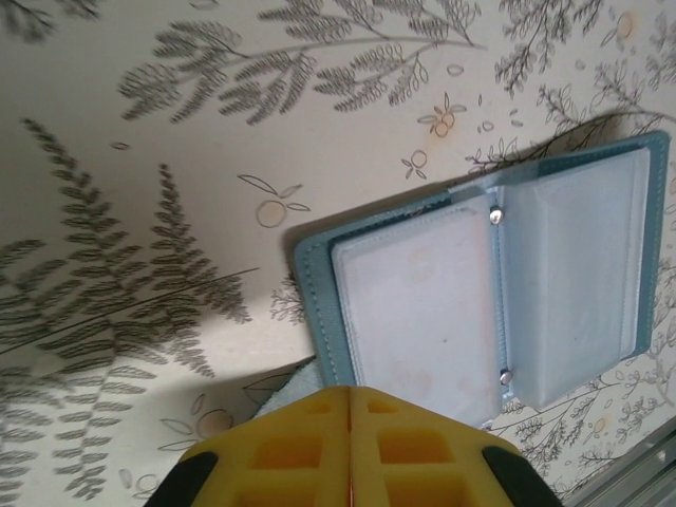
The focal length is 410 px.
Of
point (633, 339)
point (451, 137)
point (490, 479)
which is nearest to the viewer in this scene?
point (490, 479)

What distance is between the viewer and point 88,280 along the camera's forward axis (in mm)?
101

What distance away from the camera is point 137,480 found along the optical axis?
119 millimetres

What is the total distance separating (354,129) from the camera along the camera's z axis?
12.2cm

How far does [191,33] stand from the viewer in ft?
0.321

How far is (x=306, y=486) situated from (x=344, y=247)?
7.2cm

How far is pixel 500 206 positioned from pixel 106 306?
12.6 centimetres

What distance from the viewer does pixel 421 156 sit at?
13.5 centimetres

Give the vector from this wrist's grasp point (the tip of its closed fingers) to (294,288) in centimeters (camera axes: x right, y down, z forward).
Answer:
(-1.6, -2.4, 3.2)

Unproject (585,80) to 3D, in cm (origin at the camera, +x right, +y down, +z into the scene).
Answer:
(9.6, -6.8, 15.9)

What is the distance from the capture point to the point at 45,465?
0.107 metres

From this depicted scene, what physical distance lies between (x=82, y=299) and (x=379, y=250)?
80 millimetres

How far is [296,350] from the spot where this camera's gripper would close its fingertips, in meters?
0.041

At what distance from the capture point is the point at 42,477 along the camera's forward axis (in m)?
0.107

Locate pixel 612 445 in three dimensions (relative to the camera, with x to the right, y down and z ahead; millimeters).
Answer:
(161, 114, 242)

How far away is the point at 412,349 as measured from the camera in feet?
0.459

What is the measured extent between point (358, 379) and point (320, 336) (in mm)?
21

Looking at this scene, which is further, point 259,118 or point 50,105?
point 259,118

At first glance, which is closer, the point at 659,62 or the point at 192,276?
the point at 192,276

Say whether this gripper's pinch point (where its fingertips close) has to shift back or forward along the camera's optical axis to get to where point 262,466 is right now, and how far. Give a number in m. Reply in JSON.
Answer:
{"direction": "back", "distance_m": 0.025}

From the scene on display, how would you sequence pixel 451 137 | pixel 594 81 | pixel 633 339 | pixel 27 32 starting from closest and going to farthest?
pixel 27 32 → pixel 451 137 → pixel 594 81 → pixel 633 339

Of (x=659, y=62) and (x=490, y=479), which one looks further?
(x=659, y=62)

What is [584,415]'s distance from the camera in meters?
0.221

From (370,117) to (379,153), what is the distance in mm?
11

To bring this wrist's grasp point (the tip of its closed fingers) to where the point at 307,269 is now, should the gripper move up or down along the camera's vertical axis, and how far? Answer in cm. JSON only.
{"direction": "up", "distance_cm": 3.0}

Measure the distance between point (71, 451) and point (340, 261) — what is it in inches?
3.50

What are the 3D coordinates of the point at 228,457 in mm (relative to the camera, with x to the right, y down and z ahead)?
(-17, 31, 62)
